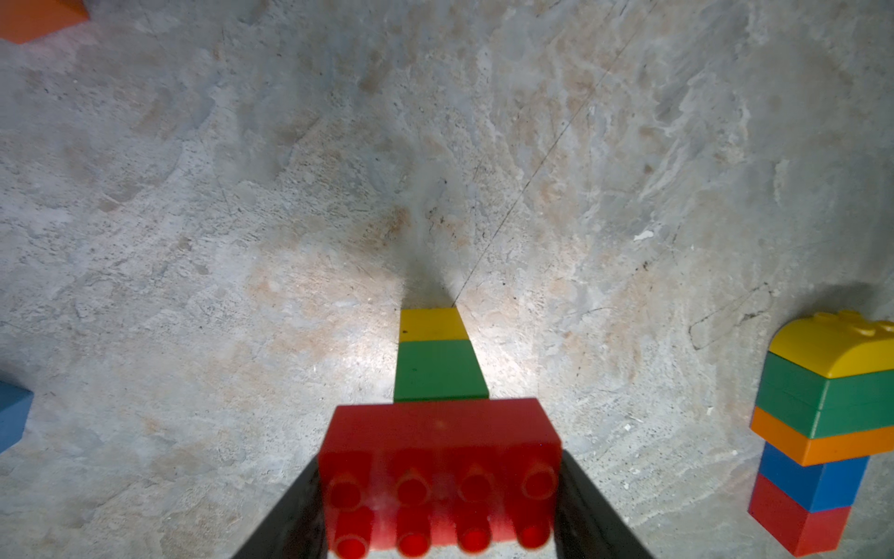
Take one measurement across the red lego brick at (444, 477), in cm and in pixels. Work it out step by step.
True size ≈ 6.1 cm
Edge pixels: (321, 484), (558, 472)
Apparent size = √((558 − 321)² + (484 − 472)²) = 237 px
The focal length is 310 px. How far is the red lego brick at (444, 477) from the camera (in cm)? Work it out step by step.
Distance = focal length × true size / apparent size = 310 × 6.1 / 237 = 8.0 cm
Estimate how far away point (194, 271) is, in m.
0.158
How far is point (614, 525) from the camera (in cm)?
6.5
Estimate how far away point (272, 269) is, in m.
0.162
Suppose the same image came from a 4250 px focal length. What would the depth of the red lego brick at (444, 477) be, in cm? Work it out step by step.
Distance = focal length × true size / apparent size = 4250 × 6.1 / 237 = 109.4 cm
